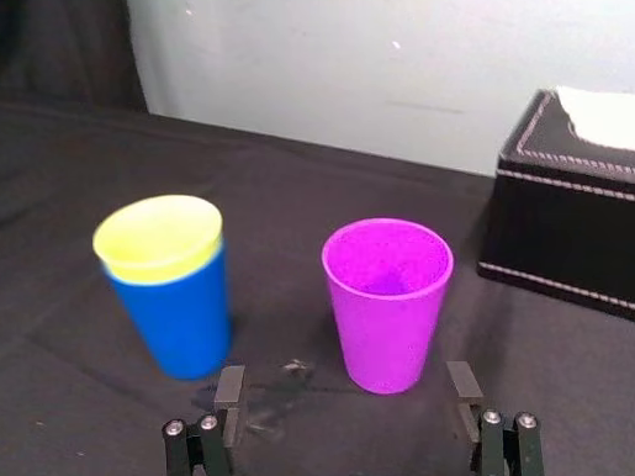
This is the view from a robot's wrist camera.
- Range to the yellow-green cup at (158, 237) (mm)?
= 281
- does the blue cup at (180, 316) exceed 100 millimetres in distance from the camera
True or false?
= true
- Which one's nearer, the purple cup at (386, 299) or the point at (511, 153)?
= purple cup at (386, 299)
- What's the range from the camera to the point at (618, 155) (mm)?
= 282
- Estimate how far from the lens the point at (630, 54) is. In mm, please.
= 559
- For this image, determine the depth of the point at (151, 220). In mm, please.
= 276
